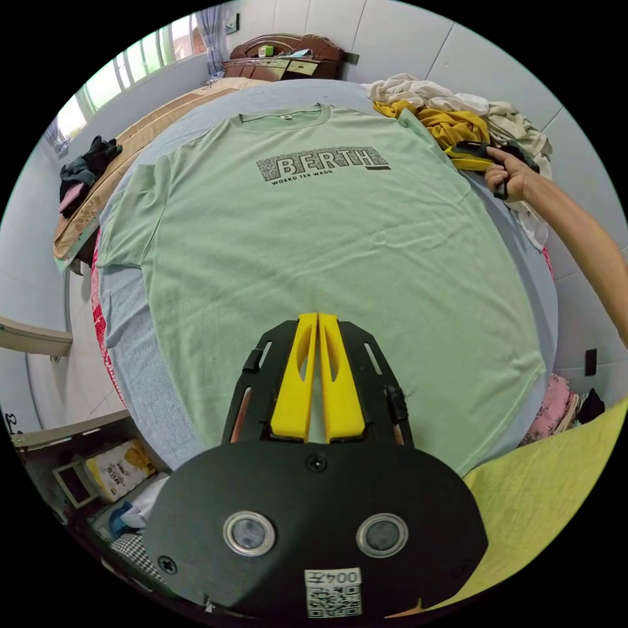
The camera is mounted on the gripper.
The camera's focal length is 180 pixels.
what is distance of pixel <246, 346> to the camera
16.6 cm from the camera.
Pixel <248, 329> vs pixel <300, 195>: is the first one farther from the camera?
no
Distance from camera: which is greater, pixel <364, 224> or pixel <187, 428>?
That's pixel <364, 224>.
